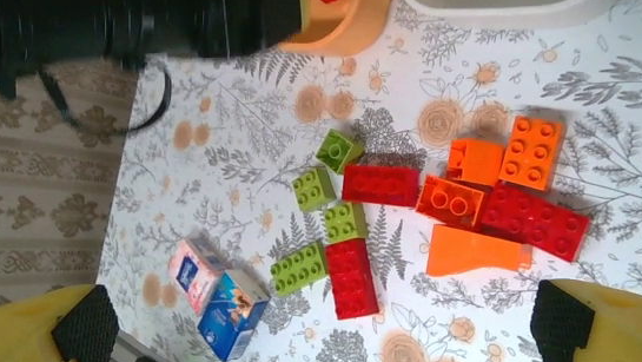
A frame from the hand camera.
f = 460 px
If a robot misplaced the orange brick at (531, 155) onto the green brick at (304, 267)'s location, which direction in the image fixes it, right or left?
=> right
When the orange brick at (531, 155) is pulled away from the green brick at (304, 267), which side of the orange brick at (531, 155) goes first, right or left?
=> right
